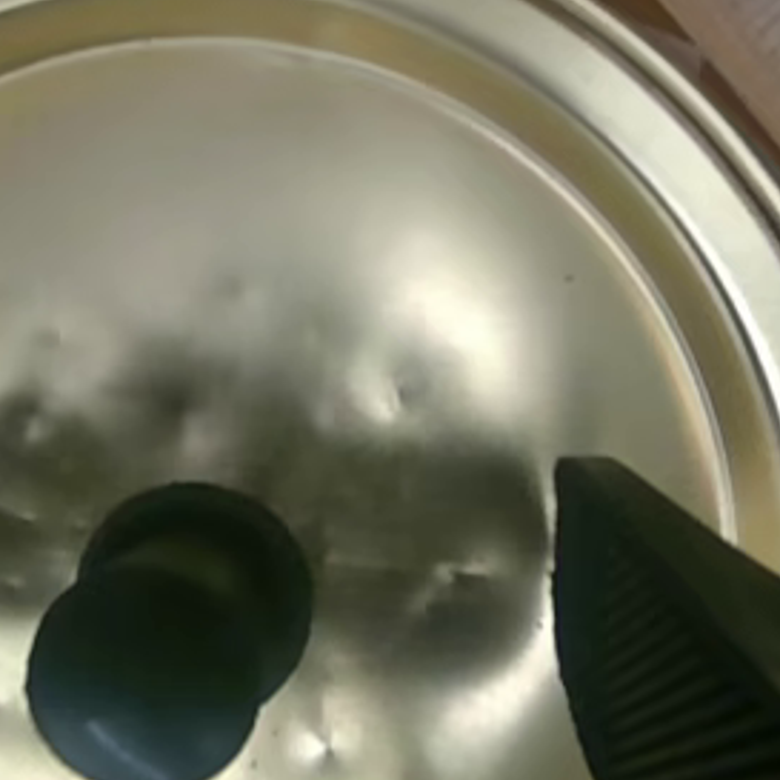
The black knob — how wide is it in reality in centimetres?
2

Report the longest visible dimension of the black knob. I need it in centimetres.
3

